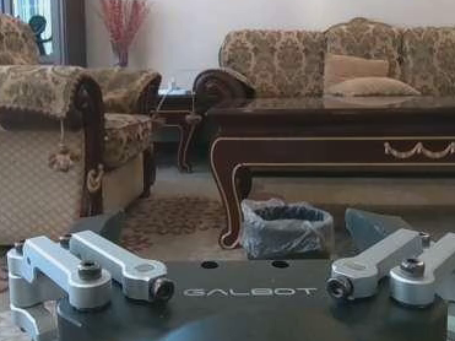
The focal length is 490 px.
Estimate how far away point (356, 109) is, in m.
1.673
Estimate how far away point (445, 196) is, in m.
2.462
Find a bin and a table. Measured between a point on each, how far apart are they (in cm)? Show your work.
Bin: pixel (287, 228), depth ≈ 118.2 cm
Table: pixel (402, 142), depth ≈ 168.4 cm
Difference in the image plane ≈ 51.4 cm
Depth difference = 168.4 - 118.2 = 50.2 cm
Total distance = √(difference in the image plane² + depth difference²) = √(51.4² + 50.2²) = 71.8 cm
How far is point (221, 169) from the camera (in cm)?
176.7
